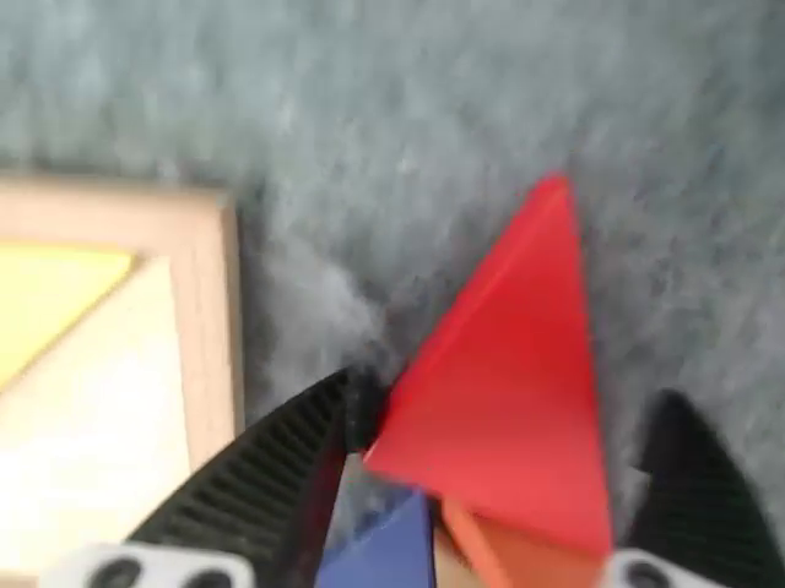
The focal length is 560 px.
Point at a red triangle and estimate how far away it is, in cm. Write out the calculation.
Pixel: (488, 428)
Edge pixels: (397, 385), (592, 364)
Size in the image = √((592 − 397)² + (385 − 364)²) = 196 px
Physical size ≈ 3.8 cm
Depth = focal length × physical size ÷ size in the image = 560 × 3.8 ÷ 196 = 10.9 cm
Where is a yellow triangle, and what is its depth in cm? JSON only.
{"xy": [50, 282], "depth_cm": 10.0}
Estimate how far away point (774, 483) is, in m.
0.12
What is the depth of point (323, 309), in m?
0.11
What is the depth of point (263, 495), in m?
0.09
